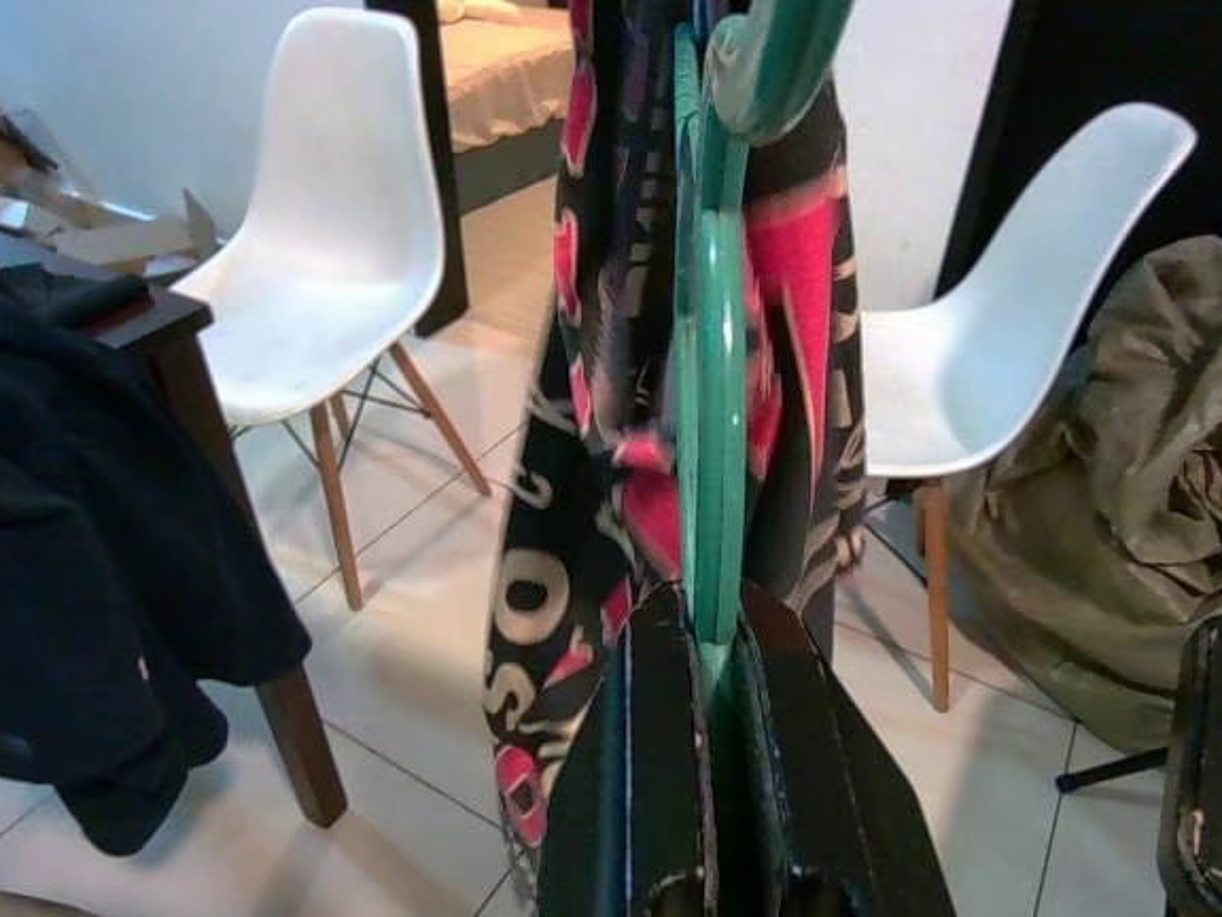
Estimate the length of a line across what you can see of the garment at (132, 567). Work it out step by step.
Real span ~ 40.6 cm
Opposite edges: (132, 357), (132, 850)
Span in pixels = 850 - 357 = 493 px
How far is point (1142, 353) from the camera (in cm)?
101.4
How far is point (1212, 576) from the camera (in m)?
0.953
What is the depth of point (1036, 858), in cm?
96.8
